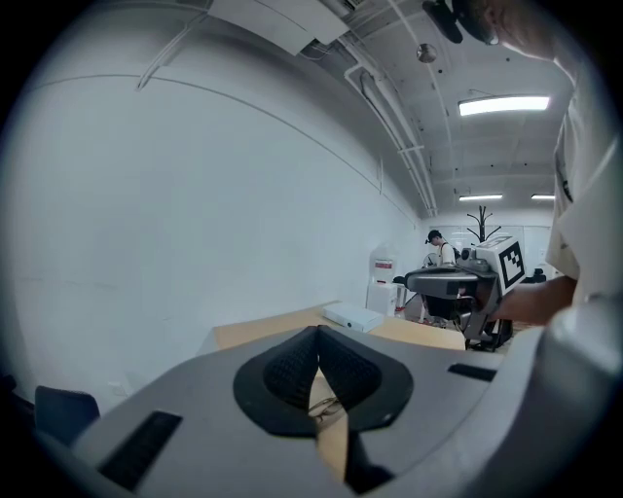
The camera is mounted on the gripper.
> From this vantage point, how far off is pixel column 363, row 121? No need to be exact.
66 in
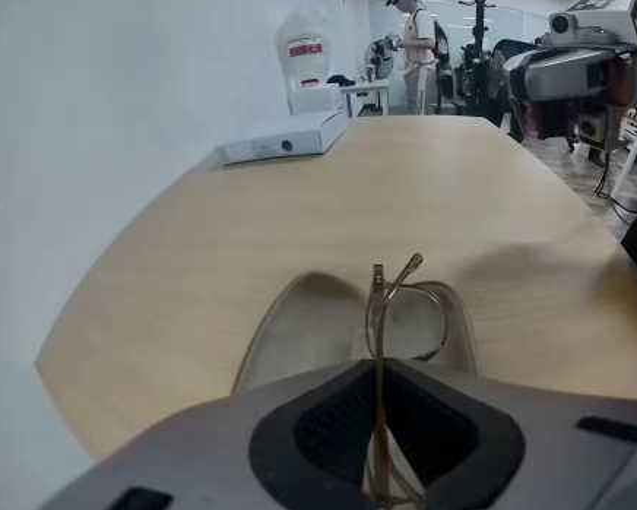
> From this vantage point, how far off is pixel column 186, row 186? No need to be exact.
23 in
